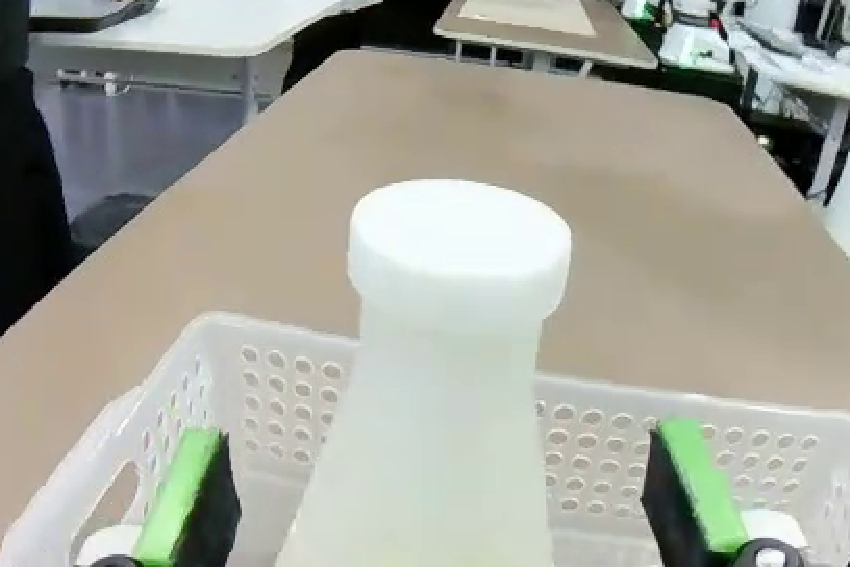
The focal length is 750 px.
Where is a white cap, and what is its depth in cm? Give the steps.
Pixel: (453, 255)
Endpoints: (350, 245), (568, 267)
Size in the image = √((568 − 350)² + (267 − 245)²) = 219 px
Actual size ≈ 4.5 cm
Depth = focal length × actual size ÷ size in the image = 750 × 4.5 ÷ 219 = 15.4 cm
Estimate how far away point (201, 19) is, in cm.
126.6
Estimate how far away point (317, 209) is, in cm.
58.2
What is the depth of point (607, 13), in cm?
261.4
